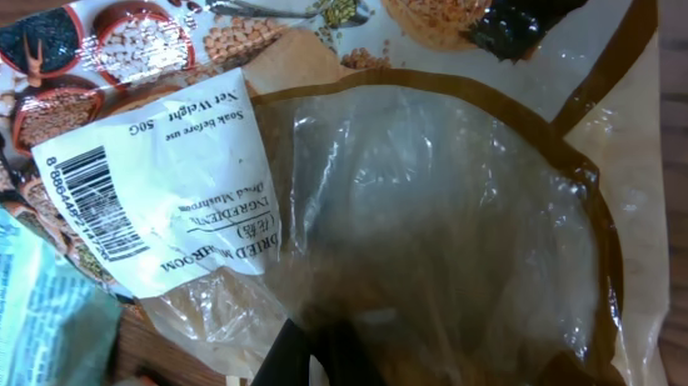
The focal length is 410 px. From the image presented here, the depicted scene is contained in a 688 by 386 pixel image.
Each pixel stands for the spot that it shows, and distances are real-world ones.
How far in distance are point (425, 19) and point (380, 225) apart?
4.7cm

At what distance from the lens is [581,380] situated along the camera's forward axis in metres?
0.097

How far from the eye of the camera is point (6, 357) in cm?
13.5

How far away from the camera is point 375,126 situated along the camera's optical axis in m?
0.095

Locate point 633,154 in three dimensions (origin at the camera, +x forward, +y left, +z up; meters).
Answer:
(0.086, -0.060, 0.008)

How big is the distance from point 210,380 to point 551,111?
134 millimetres

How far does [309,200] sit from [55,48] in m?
0.069

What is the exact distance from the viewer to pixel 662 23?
0.079m

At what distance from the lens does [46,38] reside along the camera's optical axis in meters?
0.092

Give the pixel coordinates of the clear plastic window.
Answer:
(435, 217)

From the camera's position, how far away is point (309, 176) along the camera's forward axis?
9.8cm

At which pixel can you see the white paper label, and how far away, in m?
(173,180), 0.093 m

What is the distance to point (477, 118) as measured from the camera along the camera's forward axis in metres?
0.092

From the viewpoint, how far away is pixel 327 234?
98mm

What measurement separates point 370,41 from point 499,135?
0.036 meters

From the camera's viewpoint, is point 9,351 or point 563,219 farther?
point 9,351

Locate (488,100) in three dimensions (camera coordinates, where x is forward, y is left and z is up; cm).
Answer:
(9.1, -3.2, 2.1)

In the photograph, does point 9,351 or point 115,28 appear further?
point 9,351

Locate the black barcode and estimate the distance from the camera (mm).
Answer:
(91, 205), 95 mm
